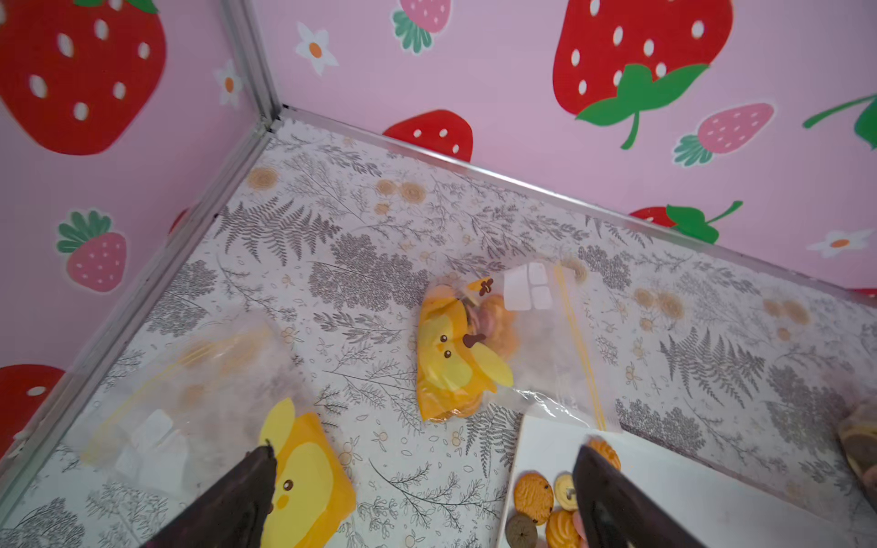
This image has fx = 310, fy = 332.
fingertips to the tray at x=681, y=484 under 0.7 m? yes
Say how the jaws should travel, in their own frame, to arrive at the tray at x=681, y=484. 0.276 m right, 0.244 m down, 0.142 m forward
